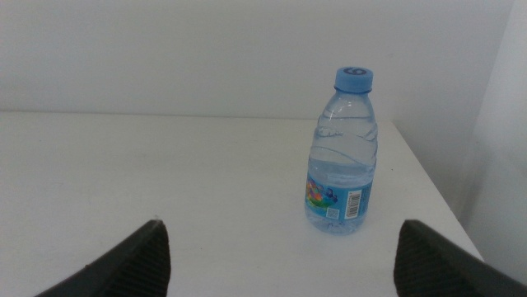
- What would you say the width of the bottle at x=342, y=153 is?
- 6.1 cm.
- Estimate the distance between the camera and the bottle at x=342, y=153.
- 33.8 cm.
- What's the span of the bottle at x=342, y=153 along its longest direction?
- 16.1 cm.
